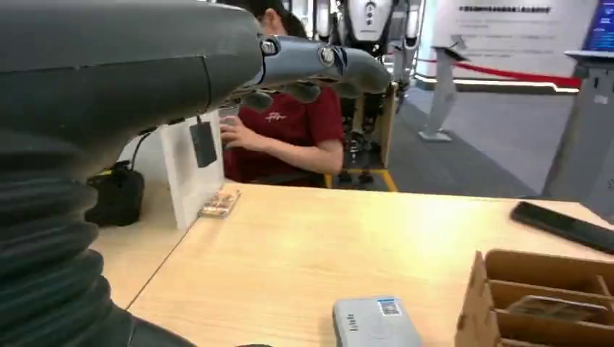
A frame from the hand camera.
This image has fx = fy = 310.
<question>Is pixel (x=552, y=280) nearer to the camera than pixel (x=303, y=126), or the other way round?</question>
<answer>Pixel (x=552, y=280).</answer>
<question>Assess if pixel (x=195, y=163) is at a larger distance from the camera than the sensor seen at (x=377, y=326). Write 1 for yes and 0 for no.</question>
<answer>1</answer>
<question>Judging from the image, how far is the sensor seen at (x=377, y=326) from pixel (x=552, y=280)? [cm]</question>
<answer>Approx. 18.5cm.</answer>
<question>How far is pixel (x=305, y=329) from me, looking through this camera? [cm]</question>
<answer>Approx. 38.0cm.</answer>
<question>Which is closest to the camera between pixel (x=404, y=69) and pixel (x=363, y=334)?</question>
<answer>Pixel (x=363, y=334).</answer>
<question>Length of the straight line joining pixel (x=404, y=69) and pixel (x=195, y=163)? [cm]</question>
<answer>Approx. 206.1cm.</answer>
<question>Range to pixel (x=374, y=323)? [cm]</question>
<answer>Approx. 35.6cm.</answer>
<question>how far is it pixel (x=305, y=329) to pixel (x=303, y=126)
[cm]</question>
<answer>Approx. 73.3cm.</answer>
